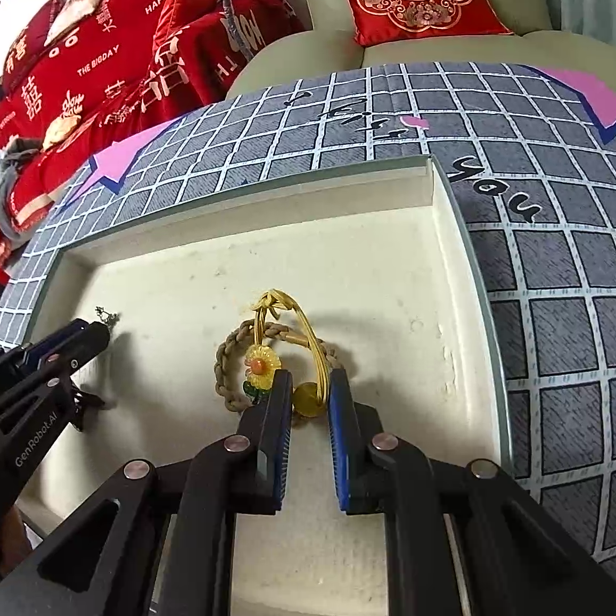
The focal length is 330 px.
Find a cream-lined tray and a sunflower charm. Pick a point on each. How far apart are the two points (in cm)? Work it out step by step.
Cream-lined tray: at (367, 243), depth ≈ 16.9 cm
Sunflower charm: at (261, 361), depth ≈ 13.8 cm
Difference in the image plane ≈ 7.6 cm
Depth difference = 16.9 - 13.8 = 3.1 cm
Distance = √(difference in the image plane² + depth difference²) = √(7.6² + 3.1²) = 8.2 cm
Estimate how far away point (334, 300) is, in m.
0.158
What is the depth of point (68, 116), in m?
1.170
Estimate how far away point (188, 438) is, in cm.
14.1
